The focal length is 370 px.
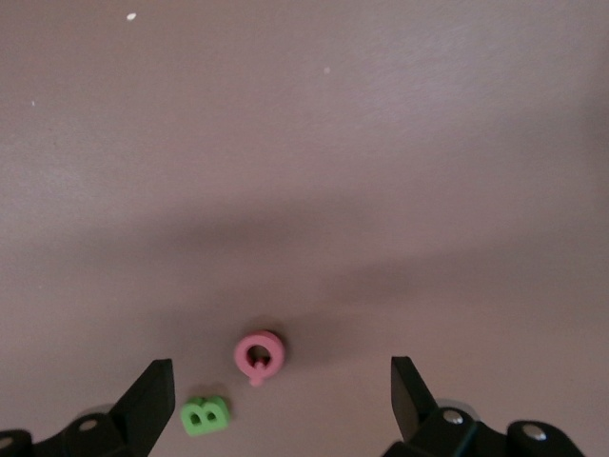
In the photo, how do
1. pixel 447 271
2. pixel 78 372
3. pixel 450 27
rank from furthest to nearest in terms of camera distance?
1. pixel 78 372
2. pixel 447 271
3. pixel 450 27

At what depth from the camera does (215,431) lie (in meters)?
0.269

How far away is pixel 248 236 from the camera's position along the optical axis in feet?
0.786

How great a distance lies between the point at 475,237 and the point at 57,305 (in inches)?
11.23

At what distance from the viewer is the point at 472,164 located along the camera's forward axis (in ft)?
0.748

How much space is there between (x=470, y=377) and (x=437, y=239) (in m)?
0.104

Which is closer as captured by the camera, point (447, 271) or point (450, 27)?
point (450, 27)

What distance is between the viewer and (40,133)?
0.754 feet

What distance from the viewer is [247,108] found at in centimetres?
22.4

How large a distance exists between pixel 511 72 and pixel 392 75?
71mm

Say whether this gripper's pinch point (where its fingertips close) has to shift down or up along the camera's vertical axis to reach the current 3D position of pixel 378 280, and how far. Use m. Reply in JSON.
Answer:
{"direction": "up", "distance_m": 0.026}

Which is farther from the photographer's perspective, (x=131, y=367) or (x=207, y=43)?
(x=131, y=367)

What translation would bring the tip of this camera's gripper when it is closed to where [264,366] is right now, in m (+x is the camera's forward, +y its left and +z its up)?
(0.087, 0.018, -0.033)

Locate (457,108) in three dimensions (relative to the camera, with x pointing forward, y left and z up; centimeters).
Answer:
(22.2, -9.1, 7.4)

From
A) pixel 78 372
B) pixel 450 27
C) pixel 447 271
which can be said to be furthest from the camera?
pixel 78 372

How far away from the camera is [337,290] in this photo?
24.6 centimetres

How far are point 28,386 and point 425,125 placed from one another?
0.330m

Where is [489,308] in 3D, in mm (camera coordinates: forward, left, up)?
(246, -123, -53)

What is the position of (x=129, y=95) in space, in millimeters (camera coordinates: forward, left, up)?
(224, 108, 82)

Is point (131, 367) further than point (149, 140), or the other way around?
point (131, 367)

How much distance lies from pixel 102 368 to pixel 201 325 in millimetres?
81

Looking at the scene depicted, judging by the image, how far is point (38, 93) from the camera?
22.5 cm

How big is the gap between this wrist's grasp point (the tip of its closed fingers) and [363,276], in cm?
9.8

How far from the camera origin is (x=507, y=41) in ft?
0.702

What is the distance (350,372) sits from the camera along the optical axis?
0.845 feet

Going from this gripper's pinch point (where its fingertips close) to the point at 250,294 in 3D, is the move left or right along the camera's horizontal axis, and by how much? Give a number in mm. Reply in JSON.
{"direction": "left", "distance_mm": 27}

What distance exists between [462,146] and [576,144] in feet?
0.228
